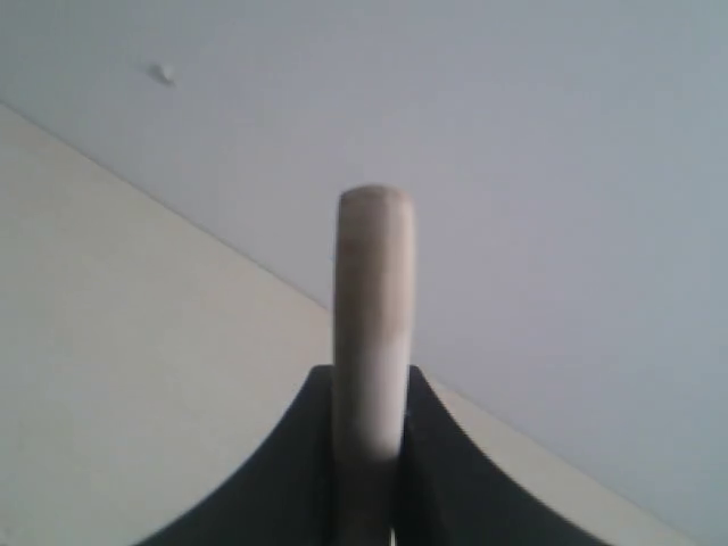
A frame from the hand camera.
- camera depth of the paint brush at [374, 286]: 74 mm.
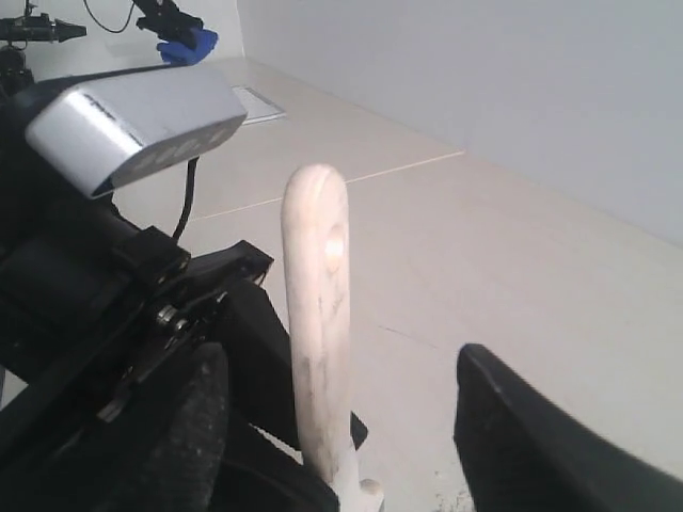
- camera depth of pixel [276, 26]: 1558 mm.
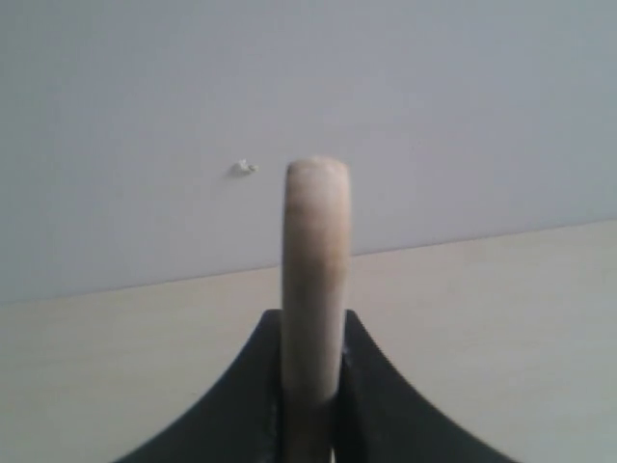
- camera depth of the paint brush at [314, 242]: 72 mm.
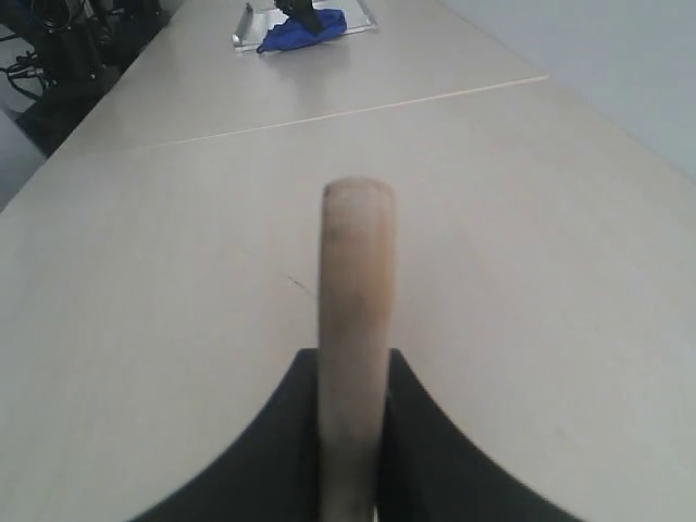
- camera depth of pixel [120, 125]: 837 mm.
